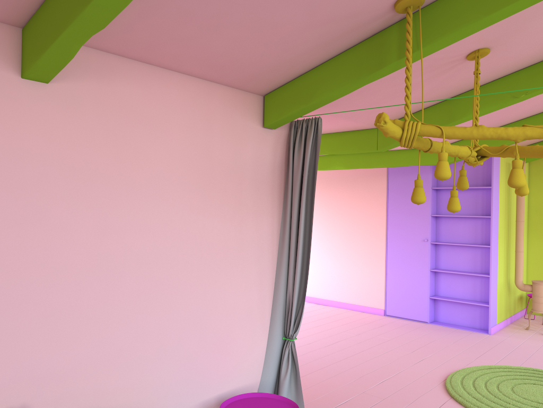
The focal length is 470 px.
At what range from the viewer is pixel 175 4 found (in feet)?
8.80

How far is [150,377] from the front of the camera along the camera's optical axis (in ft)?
10.9

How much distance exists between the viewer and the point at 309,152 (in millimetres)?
4159

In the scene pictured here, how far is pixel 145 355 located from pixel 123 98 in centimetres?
177

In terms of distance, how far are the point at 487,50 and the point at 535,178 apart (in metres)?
5.99

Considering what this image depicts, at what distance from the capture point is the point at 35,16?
253cm

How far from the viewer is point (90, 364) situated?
9.80 ft

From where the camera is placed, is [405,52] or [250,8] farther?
[405,52]

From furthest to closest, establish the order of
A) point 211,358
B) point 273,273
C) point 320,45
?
point 273,273 → point 211,358 → point 320,45

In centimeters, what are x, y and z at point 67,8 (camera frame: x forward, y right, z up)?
(228, -99, 97)

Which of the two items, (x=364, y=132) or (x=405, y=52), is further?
(x=364, y=132)

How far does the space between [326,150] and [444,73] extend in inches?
80.0

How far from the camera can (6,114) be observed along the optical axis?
8.51 feet

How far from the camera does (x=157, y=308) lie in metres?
3.36

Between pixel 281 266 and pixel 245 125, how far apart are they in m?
1.31

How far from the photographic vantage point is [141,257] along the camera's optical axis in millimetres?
3255

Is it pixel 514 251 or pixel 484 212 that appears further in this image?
pixel 514 251

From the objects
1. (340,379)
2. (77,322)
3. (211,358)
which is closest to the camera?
(77,322)

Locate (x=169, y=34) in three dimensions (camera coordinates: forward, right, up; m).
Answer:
(2.97, -0.64, 1.10)

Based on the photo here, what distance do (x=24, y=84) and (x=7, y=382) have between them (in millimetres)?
1671

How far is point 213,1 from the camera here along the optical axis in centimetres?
272

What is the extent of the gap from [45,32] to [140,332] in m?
1.97

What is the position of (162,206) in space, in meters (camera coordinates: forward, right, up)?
(3.38, -0.78, 0.02)
